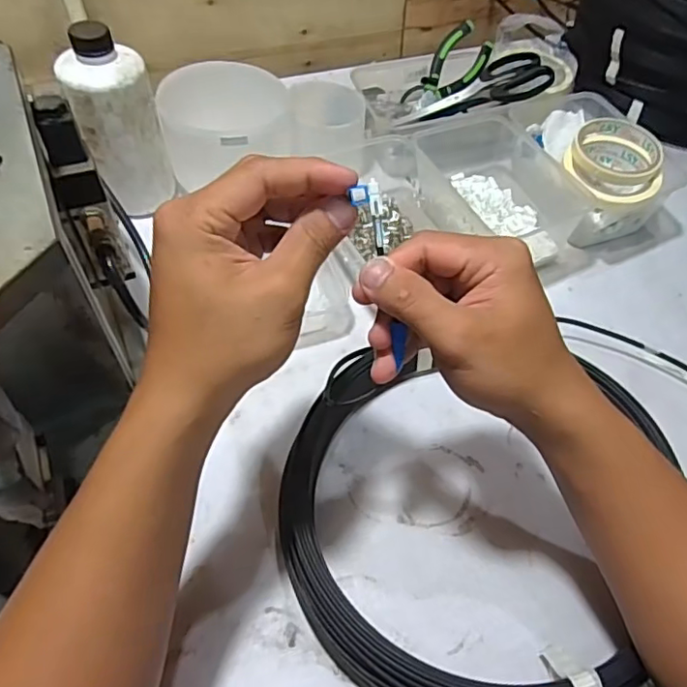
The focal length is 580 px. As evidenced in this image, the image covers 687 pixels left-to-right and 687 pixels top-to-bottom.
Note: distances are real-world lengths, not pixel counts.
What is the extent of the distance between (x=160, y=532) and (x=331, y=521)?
0.163 meters

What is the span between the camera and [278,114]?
577 mm

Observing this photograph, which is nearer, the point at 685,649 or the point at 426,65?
the point at 685,649

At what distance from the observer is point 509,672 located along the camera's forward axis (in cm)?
33.8

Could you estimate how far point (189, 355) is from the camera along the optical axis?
25.7 cm

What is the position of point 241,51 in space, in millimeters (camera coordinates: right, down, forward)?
(-141, -417, 861)

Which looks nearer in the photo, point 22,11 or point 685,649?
point 685,649

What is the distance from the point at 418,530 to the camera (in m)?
0.404

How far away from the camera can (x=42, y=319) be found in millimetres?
361

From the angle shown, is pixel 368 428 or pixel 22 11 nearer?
pixel 368 428

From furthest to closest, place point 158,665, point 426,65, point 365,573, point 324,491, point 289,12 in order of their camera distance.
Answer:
1. point 289,12
2. point 426,65
3. point 324,491
4. point 365,573
5. point 158,665

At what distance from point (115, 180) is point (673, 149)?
0.623 meters

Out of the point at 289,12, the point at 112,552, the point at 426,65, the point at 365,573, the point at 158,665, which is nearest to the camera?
the point at 112,552

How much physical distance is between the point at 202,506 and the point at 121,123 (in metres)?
0.332

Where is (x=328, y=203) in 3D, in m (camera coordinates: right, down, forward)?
(-0.006, -0.067, 0.283)

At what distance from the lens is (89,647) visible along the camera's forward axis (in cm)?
24.5

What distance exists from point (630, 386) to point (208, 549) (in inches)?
14.67

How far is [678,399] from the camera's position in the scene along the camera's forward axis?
0.469m

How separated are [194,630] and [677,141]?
0.743 metres

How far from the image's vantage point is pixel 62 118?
15.18 inches

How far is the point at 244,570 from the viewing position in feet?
1.272

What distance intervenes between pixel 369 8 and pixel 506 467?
2.429ft

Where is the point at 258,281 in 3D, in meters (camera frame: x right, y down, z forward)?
(-0.036, -0.027, 0.258)
